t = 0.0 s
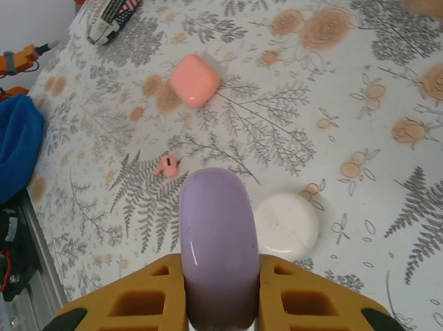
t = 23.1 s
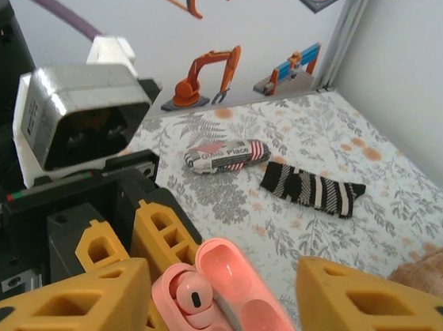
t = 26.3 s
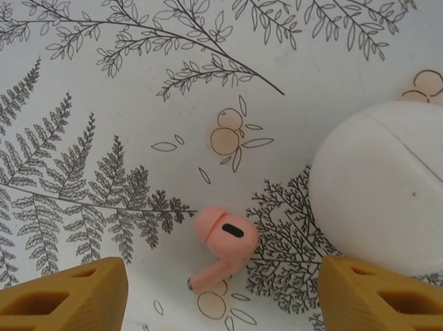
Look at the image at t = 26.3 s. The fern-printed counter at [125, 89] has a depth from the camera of 11.4cm.
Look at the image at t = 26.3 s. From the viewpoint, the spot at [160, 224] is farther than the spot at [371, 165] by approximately 3.3cm.
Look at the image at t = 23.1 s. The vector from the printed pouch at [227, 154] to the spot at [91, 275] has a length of 49.1cm.
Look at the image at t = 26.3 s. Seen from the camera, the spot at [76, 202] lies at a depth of 12.1cm.
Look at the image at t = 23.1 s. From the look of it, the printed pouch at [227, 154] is 56.6cm from the camera.
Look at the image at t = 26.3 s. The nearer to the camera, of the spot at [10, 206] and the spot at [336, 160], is the spot at [336, 160].
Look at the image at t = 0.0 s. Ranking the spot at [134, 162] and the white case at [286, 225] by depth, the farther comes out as the spot at [134, 162].
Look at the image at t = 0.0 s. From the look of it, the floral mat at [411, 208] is 19.3cm from the camera.
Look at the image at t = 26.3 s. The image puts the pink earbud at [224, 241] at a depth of 9.8cm.
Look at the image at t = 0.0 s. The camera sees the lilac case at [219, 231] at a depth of 7.6cm.
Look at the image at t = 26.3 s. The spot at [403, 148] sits 8.1cm from the camera.
